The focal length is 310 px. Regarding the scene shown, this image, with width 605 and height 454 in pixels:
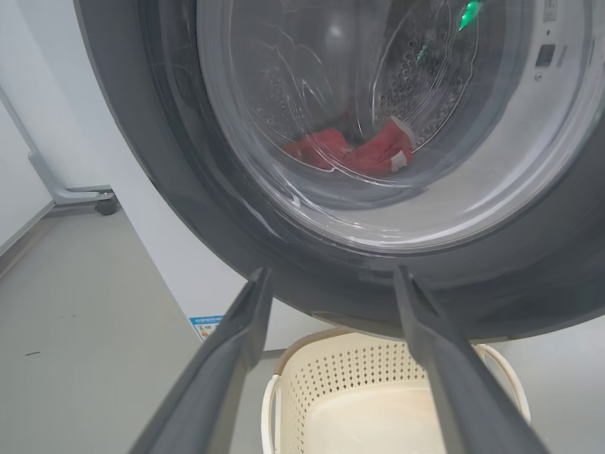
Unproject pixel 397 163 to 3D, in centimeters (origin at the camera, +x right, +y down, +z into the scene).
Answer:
(11.8, -7.8, 37.4)

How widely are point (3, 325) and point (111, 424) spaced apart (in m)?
0.277

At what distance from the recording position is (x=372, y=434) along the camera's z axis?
1.301ft

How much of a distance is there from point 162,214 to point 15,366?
370 mm

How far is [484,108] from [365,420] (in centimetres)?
42.7

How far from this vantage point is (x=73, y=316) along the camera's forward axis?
1.746 ft

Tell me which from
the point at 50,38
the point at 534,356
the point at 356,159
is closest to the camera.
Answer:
the point at 50,38

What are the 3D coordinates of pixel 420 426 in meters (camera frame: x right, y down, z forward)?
(0.162, 0.274, 0.393)

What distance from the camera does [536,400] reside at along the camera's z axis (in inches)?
18.16

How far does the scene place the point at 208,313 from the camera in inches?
17.65

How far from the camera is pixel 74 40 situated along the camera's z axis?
252mm

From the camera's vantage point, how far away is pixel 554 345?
1.794 ft

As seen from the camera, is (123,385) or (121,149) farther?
(123,385)

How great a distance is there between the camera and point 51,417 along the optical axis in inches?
16.07

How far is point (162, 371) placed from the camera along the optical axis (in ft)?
1.537

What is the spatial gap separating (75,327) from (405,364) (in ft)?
1.737

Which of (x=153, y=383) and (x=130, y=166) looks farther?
(x=153, y=383)

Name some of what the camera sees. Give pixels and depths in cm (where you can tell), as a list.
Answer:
- clothes [366,155]: 38.0 cm
- drum [416,81]
